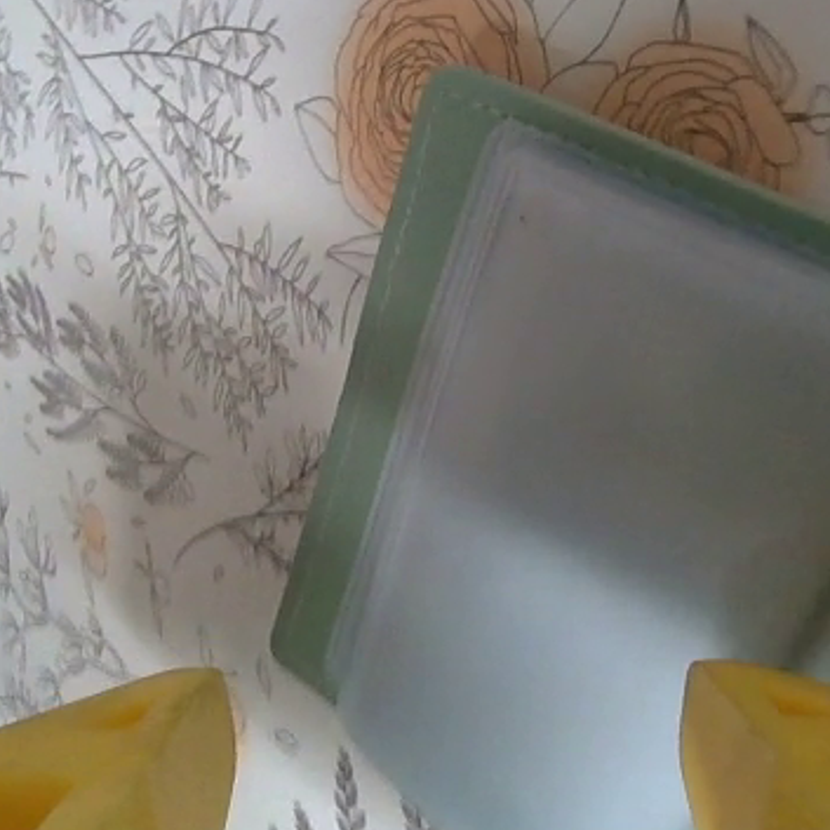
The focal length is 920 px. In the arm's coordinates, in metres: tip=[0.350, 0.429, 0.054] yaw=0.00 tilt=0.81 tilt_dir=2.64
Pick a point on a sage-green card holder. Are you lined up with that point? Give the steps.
Sage-green card holder: at (666, 422)
Spot straight below the gripper: (589, 638)
Error right in the picture ≈ 0.010 m
Error up in the picture ≈ 0.027 m
Picture right, in the arm's axes = (cos(yaw), sin(yaw)) = (cos(0.00), sin(0.00)) = (1.000, 0.000)
Picture up, in the arm's axes = (-sin(yaw), cos(yaw)) = (0.000, 1.000)
Move = error right × picture right + error up × picture up = 0.010 × (1.000, 0.000) + 0.027 × (0.000, 1.000) = (0.010, 0.027) m
Goal = tip + move = (0.350, 0.429) + (0.010, 0.027) = (0.360, 0.456) m
Distance to move = √(0.010² + 0.027²) = 0.029 m
Lined up (within 0.02 m)? 0.029 ≥ 0.02, so no
